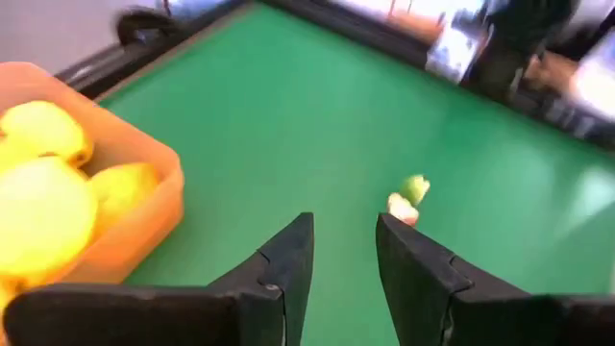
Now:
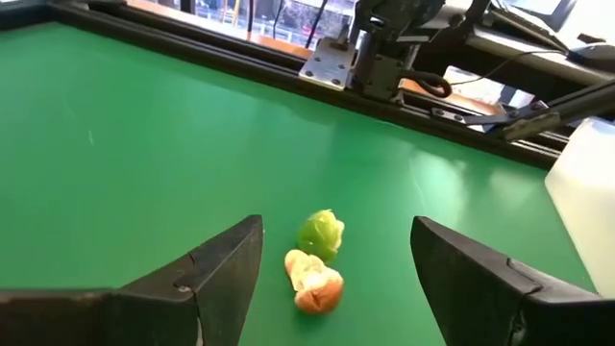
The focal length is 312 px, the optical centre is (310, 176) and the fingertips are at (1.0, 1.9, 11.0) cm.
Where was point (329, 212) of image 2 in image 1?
[420, 176]
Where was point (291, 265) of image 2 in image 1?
[390, 205]
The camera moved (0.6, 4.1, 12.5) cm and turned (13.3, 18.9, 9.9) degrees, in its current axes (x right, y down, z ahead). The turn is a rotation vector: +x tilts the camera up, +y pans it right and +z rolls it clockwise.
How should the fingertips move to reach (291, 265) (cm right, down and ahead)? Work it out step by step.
Same point in image 1: (390, 205)
Lens distortion: small, but the parallax is too slight for a reliable depth
Depth by eye ≈ 15.7 cm
Right of the camera = (x - centre x) · depth / focal length = (291 - 310) · 15.7 / 312 = -1.0 cm
Down from the camera = (y - centre y) · depth / focal length = (265 - 176) · 15.7 / 312 = 4.5 cm
Offset = (right, down, depth) - fingertips = (-1.0, 4.5, 15.7) - (1.0, 1.9, 11.0) = (-2.0, 2.6, 4.7) cm
Would closing now pinch that exact spot? no
